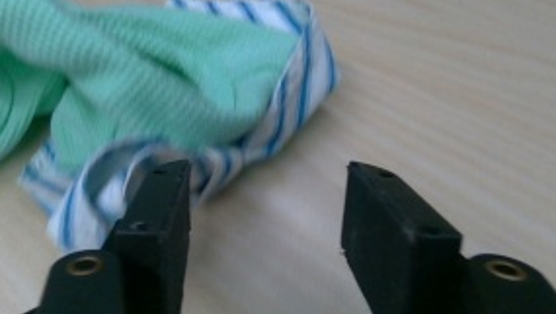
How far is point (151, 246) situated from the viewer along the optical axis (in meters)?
0.07

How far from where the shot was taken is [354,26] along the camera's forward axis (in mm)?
230

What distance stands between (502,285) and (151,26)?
0.17m

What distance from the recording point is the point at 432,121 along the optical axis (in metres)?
0.20

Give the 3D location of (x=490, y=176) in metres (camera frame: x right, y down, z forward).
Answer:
(0.085, 0.008, 0.183)

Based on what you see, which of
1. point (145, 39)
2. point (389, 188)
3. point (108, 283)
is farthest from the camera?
point (145, 39)

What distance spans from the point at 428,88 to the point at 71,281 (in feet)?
0.61

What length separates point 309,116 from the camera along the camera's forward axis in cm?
19.7

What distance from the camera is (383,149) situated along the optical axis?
189mm

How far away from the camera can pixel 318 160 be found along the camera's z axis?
0.18m

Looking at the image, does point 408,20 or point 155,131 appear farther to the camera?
point 408,20

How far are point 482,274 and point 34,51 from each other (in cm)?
14.9

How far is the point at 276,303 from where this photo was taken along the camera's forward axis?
0.15 metres

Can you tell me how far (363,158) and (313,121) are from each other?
0.03m

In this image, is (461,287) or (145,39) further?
(145,39)

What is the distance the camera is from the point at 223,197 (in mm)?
173

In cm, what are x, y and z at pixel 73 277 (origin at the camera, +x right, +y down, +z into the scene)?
(-3.2, 1.9, 6.3)

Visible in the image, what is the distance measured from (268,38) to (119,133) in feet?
0.26

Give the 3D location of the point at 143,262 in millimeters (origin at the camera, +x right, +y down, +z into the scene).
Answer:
(-23, 18, 70)

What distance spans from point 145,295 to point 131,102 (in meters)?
0.09

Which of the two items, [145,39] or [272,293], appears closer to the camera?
[272,293]

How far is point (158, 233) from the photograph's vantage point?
0.07 meters

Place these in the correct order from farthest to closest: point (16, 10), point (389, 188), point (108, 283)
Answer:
point (16, 10), point (389, 188), point (108, 283)
